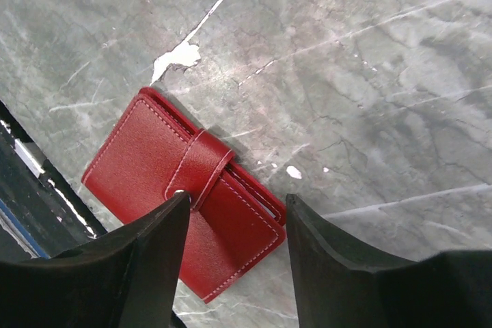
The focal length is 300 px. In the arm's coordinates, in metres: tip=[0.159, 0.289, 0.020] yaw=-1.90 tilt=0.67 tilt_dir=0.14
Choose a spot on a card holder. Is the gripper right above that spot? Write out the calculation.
Card holder: pixel (162, 157)
Where the gripper would land: (238, 197)
Error right in the picture ≈ -0.043 m
Error up in the picture ≈ 0.017 m
Picture right, in the arm's axes = (cos(yaw), sin(yaw)) = (cos(-1.90), sin(-1.90)) = (-0.323, -0.946)
Picture up, in the arm's axes = (-sin(yaw), cos(yaw)) = (0.946, -0.323)
Move = error right · picture right + error up · picture up = -0.043 · (-0.323, -0.946) + 0.017 · (0.946, -0.323) = (0.030, 0.035) m
Target = tip + move = (0.159, 0.289) + (0.030, 0.035) = (0.189, 0.324) m
Length of the move = √(0.030² + 0.035²) = 0.046 m
Lined up (within 0.02 m)? 0.046 ≥ 0.02, so no
